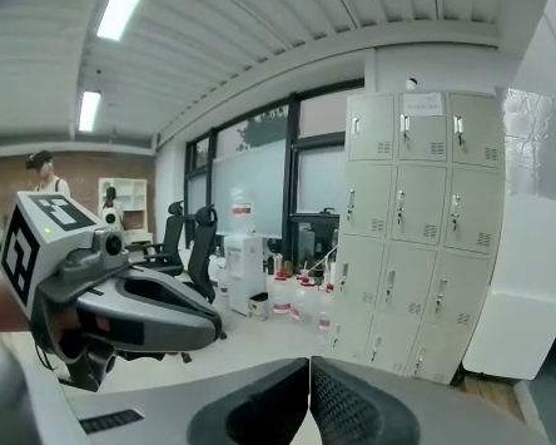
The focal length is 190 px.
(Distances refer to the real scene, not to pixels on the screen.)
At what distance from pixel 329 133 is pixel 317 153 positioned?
281mm

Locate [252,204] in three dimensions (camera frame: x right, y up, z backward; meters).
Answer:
(-0.277, 0.191, -2.093)

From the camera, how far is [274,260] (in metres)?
2.198

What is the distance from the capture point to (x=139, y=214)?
4246 millimetres

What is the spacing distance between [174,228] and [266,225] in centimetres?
120.3

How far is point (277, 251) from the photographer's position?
254.8 cm

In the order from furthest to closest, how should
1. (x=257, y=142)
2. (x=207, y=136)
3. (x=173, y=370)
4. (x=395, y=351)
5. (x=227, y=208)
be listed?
1. (x=207, y=136)
2. (x=227, y=208)
3. (x=257, y=142)
4. (x=173, y=370)
5. (x=395, y=351)

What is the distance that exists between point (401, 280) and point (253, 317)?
63.13 inches

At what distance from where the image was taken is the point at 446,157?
2.678 ft

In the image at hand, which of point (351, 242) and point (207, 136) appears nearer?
point (351, 242)

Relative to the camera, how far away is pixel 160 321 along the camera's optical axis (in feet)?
0.376

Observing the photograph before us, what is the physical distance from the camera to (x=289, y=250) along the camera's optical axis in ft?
8.052

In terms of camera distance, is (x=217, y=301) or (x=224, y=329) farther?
(x=217, y=301)

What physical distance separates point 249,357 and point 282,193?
1.926 m

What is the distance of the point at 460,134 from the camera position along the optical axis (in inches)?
30.07

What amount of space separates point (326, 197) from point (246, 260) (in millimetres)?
1144

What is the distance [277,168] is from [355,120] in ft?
4.971

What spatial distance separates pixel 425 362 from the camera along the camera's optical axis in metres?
0.792

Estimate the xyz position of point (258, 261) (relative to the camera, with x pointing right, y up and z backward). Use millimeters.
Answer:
(-225, -432, -2118)

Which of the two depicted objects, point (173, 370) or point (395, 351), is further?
point (173, 370)

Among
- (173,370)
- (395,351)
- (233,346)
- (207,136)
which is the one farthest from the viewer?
(207,136)

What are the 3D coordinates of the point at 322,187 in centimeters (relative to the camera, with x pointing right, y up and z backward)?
(51.1, 42.1, -221.3)

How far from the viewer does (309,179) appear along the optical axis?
232.5cm
